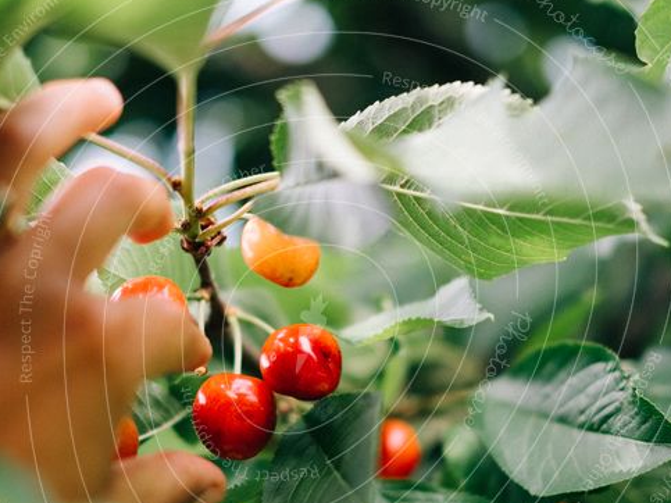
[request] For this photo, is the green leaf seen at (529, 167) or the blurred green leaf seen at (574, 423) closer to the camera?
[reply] green leaf
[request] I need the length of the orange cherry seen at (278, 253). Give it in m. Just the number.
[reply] 0.020
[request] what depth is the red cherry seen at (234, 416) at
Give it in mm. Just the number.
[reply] 323
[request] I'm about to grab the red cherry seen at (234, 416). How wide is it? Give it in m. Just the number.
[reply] 0.021
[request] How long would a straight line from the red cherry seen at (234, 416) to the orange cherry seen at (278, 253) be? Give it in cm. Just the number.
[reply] 4.1
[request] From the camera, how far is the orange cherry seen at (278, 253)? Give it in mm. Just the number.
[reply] 326
